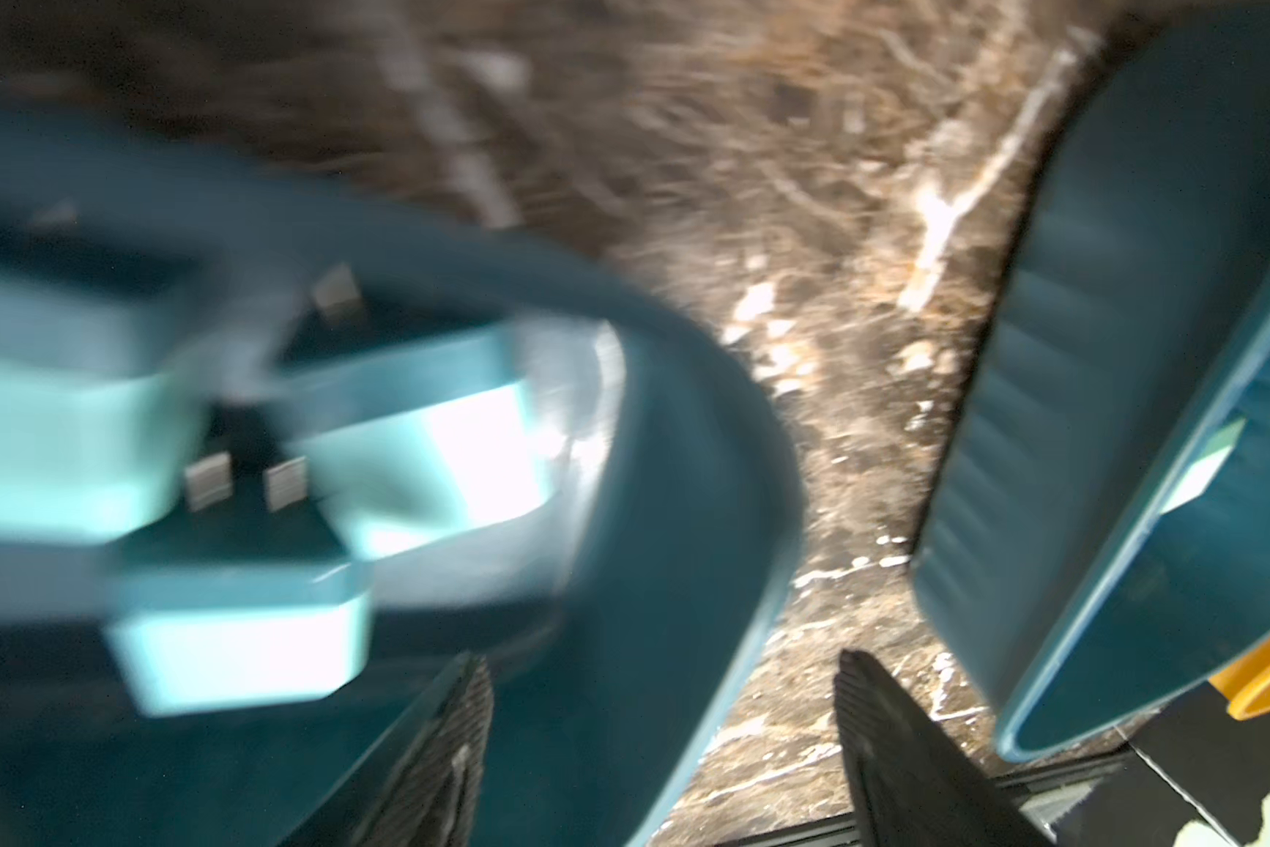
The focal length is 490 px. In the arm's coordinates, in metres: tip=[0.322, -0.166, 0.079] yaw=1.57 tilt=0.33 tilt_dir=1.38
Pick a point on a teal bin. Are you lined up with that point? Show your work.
Teal bin: at (1148, 512)
Spot straight below the gripper: (598, 494)
Offset right in the picture: about 0.117 m
Offset up in the picture: about 0.012 m (as if seen from straight overhead; perspective puts the point's pixel below the landing spot)
Picture right, in the arm's axes = (cos(yaw), sin(yaw)) = (cos(1.57), sin(1.57)) = (0.001, 1.000)
Picture up, in the arm's axes = (-sin(yaw), cos(yaw)) = (-1.000, 0.001)
Move = offset right * picture right + offset up * picture up = 0.117 * (0.001, 1.000) + 0.012 * (-1.000, 0.001) = (-0.012, 0.117) m
New position = tip + move = (0.322, -0.166) + (-0.012, 0.117) = (0.310, -0.049) m
Length of the move = sqrt((-0.012)^2 + 0.117^2) = 0.118 m
Lined up (within 0.02 m)? 0.118 >= 0.02, so no
